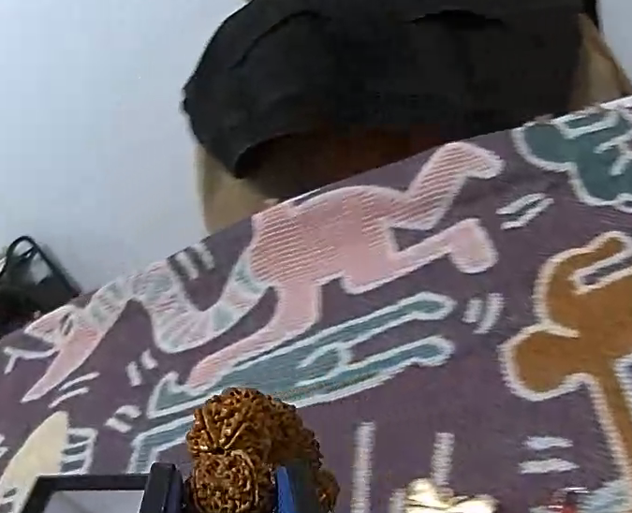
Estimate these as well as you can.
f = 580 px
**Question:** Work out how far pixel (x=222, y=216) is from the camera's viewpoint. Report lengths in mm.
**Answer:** 665

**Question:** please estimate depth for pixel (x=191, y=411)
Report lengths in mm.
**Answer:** 372

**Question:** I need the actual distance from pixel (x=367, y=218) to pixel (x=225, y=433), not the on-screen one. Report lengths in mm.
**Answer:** 330

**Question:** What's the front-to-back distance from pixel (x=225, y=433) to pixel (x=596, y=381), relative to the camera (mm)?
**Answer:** 144

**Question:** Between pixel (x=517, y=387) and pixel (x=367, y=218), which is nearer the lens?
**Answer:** pixel (x=517, y=387)

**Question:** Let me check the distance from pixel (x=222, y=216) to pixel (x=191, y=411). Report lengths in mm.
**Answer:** 330

